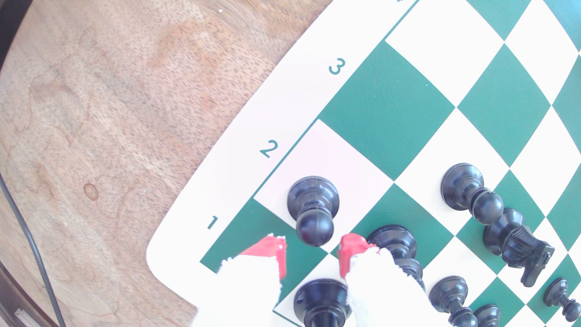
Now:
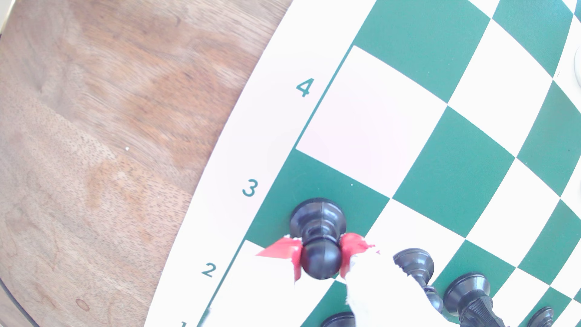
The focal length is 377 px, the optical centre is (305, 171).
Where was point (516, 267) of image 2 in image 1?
[545, 217]
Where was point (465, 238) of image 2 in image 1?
[509, 167]
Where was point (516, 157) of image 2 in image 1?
[551, 105]
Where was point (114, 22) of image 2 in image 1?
out of view
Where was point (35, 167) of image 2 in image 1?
[98, 23]
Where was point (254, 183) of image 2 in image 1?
[341, 63]
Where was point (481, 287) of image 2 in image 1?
[520, 221]
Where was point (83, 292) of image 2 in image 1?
[98, 174]
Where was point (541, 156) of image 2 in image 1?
[569, 112]
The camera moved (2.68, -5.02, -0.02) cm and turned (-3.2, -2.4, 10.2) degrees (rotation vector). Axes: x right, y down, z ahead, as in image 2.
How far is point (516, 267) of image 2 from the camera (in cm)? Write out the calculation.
Match in image 1: (545, 217)
Lens distortion: too large to triangulate
Estimated depth ≈ 13.8 cm
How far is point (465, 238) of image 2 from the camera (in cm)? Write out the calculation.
Match in image 1: (509, 167)
Lens distortion: too large to triangulate
Estimated depth ≈ 13.1 cm
